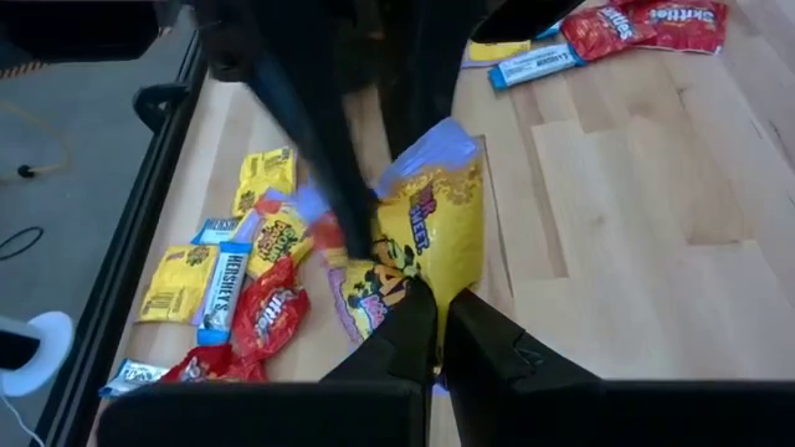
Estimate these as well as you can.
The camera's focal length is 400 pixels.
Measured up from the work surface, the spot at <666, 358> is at 0.0 centimetres.
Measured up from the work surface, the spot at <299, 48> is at 24.9 centimetres.
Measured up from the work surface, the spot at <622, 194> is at 0.0 centimetres.
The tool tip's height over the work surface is 20.1 centimetres.
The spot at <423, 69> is 22.9 centimetres above the work surface.
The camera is 30.5 centimetres above the work surface.
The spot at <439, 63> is 22.8 centimetres above the work surface.
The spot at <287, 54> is 24.9 centimetres above the work surface.
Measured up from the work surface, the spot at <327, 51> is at 24.5 centimetres.
